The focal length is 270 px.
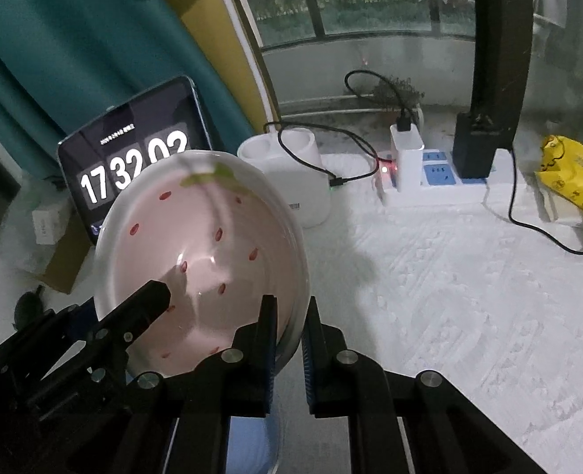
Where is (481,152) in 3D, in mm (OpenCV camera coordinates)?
(196, -85, 223)

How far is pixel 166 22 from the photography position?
7.52 inches

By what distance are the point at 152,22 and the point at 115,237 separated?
23.2 centimetres

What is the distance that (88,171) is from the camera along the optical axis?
307 mm

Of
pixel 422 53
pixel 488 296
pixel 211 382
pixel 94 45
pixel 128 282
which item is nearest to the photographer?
pixel 211 382

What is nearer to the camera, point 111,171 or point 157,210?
point 157,210

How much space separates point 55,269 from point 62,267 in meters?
0.016

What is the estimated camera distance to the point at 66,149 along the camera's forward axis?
0.947 feet

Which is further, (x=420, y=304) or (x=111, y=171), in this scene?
(x=111, y=171)

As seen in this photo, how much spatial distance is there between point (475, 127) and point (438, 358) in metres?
0.217

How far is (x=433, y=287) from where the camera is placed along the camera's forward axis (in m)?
0.230

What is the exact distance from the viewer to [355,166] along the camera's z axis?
1.099 feet

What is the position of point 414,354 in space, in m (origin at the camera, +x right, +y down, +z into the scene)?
(0.105, 0.100, 0.201)

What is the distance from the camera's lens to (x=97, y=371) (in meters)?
0.075

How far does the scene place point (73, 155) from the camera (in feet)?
0.965

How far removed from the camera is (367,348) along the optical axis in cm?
21.6

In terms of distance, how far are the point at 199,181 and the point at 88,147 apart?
29.9 centimetres

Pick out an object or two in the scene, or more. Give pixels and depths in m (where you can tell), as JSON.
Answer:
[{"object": "power strip", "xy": [433, 180], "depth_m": 0.268}, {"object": "yellow bag", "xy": [575, 176]}, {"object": "blue plate", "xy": [246, 452], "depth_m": 0.177}]
